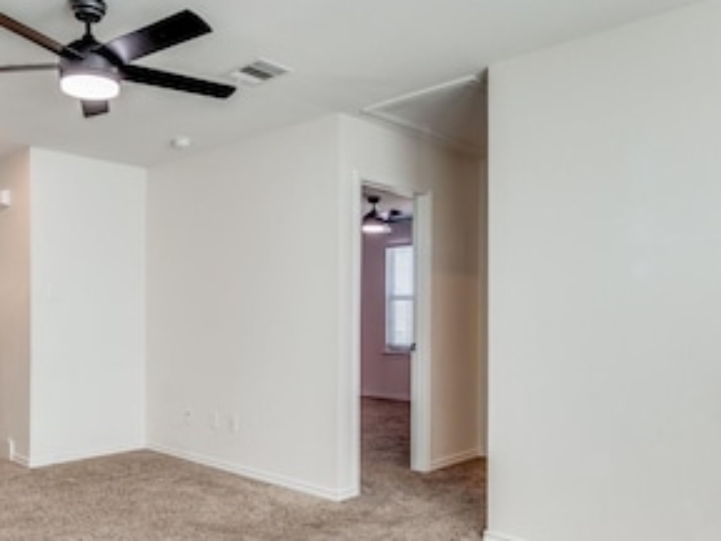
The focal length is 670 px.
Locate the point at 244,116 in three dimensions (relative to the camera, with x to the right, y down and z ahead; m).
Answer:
(-0.76, -0.95, 4.23)

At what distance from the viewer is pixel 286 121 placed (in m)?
4.39

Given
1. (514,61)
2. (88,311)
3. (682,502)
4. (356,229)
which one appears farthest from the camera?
(88,311)

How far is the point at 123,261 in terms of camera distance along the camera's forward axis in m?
5.35

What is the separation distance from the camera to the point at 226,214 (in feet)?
16.0

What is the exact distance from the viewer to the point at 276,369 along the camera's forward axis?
4.46 m

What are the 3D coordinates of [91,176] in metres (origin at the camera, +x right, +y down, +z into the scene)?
(-2.14, -0.73, 5.14)

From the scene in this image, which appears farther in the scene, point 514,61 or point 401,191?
point 401,191

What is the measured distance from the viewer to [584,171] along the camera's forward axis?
10.6 feet

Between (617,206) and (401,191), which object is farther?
(401,191)

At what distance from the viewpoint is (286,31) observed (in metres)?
3.03

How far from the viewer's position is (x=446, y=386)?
5.10 metres

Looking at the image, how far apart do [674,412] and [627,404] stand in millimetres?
189

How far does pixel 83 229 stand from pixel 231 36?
268 centimetres

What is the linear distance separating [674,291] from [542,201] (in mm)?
725

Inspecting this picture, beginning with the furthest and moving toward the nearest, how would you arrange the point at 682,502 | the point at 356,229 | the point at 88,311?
the point at 88,311 > the point at 356,229 > the point at 682,502

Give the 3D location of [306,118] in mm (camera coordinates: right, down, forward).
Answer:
(-372, -951, 4347)

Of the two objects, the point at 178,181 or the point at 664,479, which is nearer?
the point at 664,479

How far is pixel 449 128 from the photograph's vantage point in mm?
4770

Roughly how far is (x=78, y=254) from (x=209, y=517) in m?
2.44

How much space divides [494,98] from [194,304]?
2.72 metres

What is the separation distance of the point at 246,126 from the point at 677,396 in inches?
117

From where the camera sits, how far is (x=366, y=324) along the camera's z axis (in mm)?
9004
